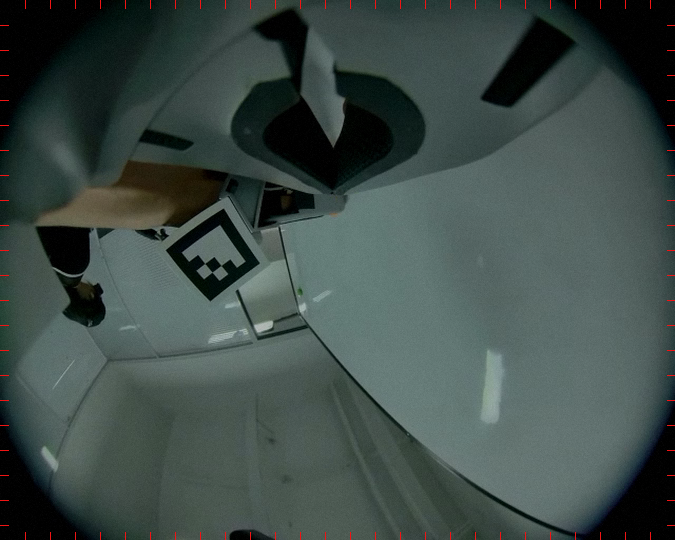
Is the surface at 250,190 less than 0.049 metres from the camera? No.
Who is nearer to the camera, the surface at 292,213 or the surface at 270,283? The surface at 292,213.
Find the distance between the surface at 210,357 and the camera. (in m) Approximately 1.25 metres.
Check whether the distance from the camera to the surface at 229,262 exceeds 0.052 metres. Yes.
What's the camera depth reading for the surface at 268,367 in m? Approximately 1.49 metres.
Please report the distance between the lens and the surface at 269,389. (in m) Approximately 1.60 metres.
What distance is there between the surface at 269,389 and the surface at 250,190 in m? Approximately 2.25 metres.
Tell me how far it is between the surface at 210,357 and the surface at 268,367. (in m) Approximately 0.62 metres.
